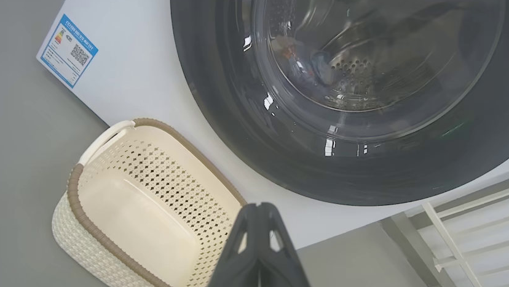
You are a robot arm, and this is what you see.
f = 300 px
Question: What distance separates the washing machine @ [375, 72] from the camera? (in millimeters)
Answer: 405 millimeters

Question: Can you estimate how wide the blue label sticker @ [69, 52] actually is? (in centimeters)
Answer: 7.2 centimeters

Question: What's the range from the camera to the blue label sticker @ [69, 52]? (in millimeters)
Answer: 470 millimeters

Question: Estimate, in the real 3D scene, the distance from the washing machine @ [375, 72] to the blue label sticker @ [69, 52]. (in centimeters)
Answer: 46.8 centimeters

